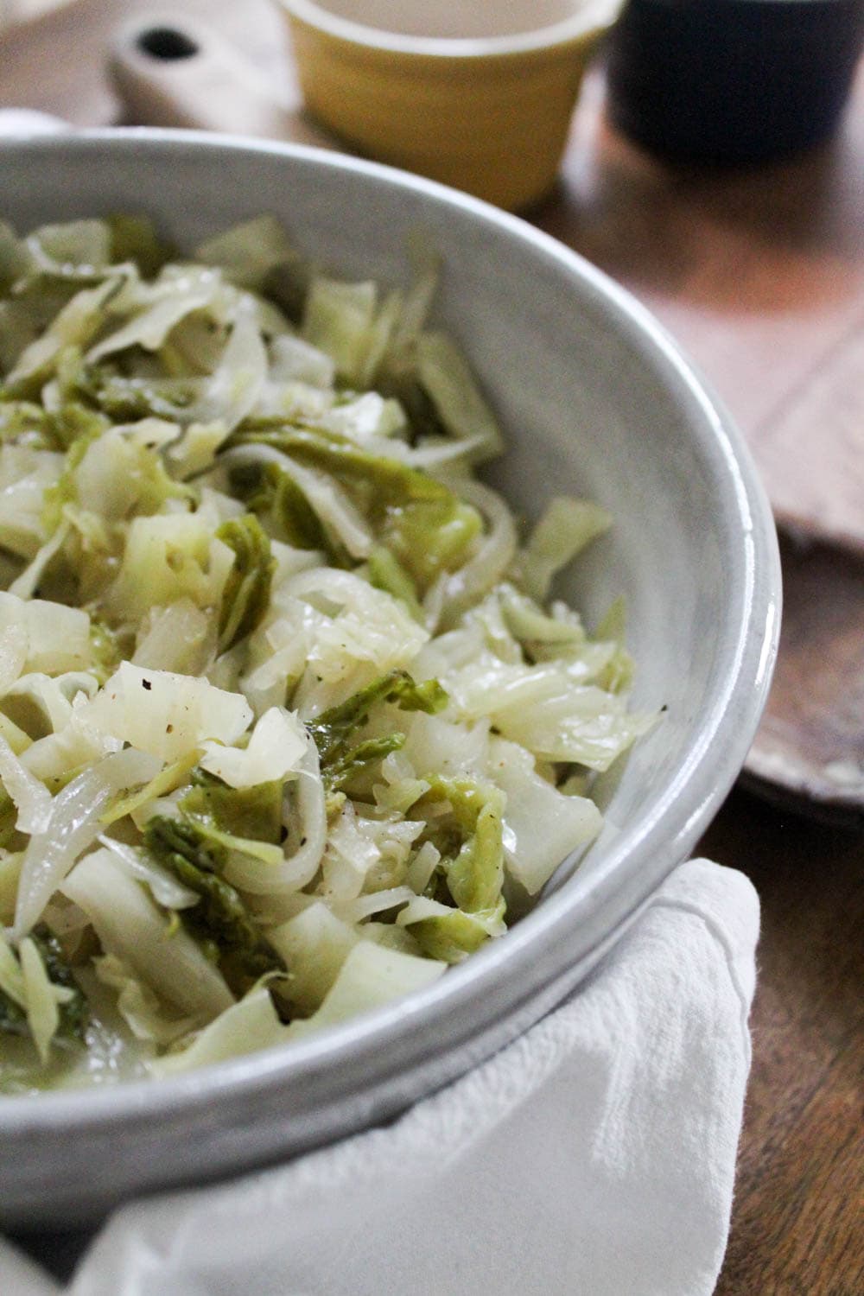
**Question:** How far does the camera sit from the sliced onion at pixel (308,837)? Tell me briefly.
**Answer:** Maybe 526 millimetres.

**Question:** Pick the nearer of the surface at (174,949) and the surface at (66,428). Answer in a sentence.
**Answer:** Pretty sure it's the surface at (174,949).

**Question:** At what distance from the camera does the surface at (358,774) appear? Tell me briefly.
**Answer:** Approximately 555 millimetres.

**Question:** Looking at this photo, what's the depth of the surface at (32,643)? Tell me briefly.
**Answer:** Looks like 569 millimetres.

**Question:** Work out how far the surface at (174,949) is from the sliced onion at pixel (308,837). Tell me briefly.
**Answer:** Roughly 48 millimetres.

